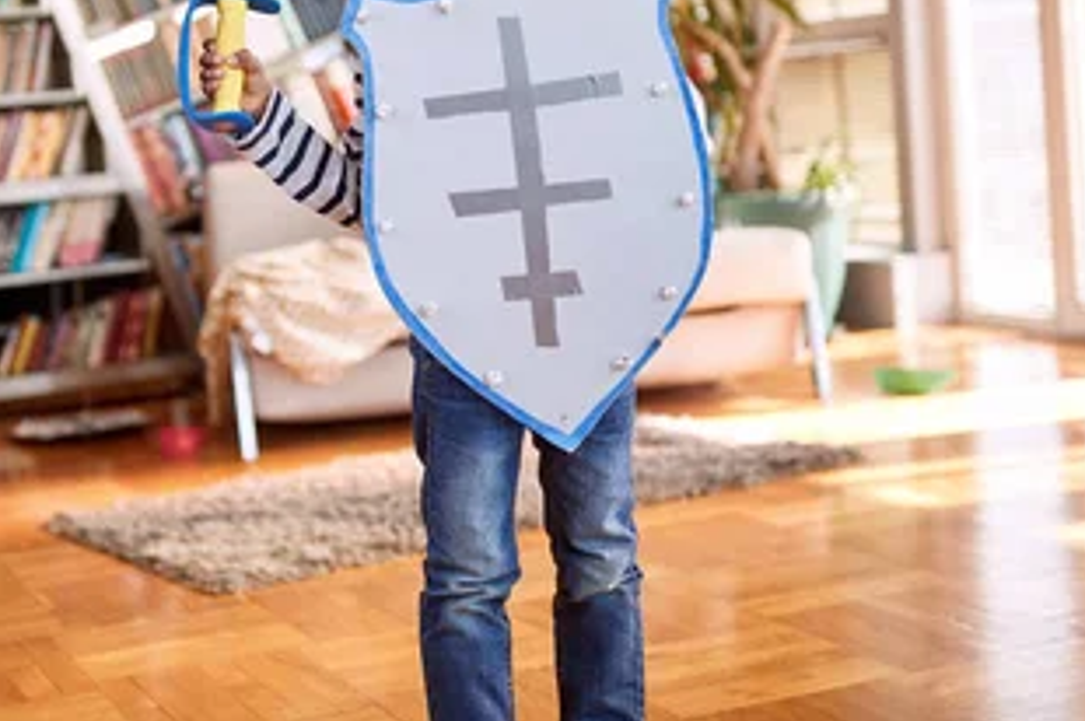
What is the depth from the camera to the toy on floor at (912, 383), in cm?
464.5
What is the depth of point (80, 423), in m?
4.945
